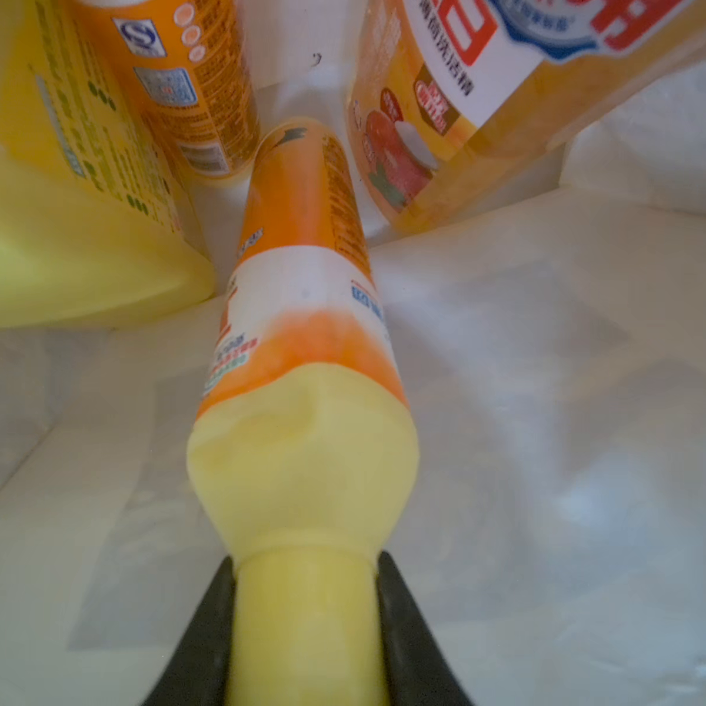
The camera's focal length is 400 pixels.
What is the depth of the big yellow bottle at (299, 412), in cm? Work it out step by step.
Physical span: about 5.1 cm
Opposite edges: (199, 412), (409, 412)
Span in the image = 409 - 199 = 210 px
Depth = focal length * physical span / span in the image = 400 * 5.1 / 210 = 9.7 cm
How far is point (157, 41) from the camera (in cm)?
13.8
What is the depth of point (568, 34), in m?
0.09
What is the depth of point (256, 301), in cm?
10.9
